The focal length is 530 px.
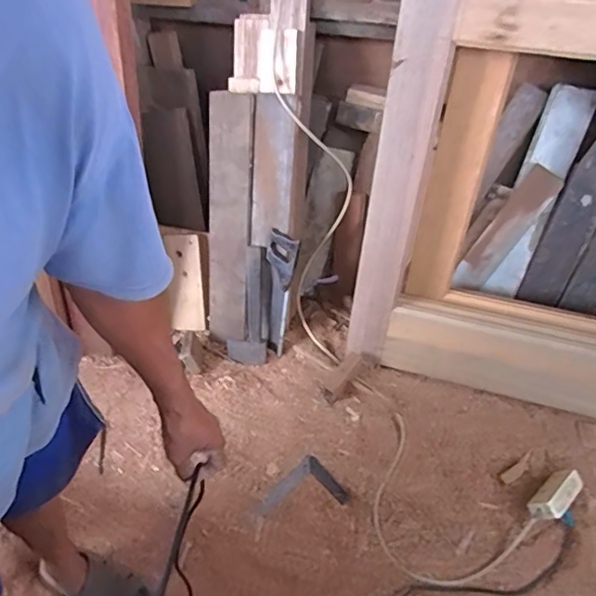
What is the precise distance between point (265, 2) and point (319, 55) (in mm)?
213

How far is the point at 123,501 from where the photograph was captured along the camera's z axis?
1.212 meters

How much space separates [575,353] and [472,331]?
0.744 ft

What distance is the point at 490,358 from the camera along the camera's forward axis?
1304 mm

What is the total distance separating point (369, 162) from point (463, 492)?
2.945ft

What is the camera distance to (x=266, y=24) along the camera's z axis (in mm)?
1248

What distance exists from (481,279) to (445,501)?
601 mm

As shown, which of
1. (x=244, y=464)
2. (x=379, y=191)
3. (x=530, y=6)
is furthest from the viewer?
(x=244, y=464)

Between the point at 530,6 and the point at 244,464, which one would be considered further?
the point at 244,464

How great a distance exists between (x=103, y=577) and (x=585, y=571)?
1.003m

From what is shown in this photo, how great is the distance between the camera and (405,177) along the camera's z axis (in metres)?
1.086

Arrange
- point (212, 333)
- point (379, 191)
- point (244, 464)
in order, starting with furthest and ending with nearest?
point (212, 333)
point (244, 464)
point (379, 191)

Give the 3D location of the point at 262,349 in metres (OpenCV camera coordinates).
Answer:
(-0.099, 0.142, 1.453)

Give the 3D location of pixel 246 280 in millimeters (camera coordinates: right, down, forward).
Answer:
(-139, -47, 1416)

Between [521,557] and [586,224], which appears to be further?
[586,224]

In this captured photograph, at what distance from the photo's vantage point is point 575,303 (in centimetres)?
144.4

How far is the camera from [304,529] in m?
1.177

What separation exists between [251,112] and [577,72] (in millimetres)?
755

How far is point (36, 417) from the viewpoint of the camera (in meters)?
0.568

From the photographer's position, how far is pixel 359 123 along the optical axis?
4.693ft

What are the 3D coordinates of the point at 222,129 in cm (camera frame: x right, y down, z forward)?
(-18.9, -42.1, 130.3)

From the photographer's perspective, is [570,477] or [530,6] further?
[570,477]

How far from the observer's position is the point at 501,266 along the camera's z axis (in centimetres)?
144.1
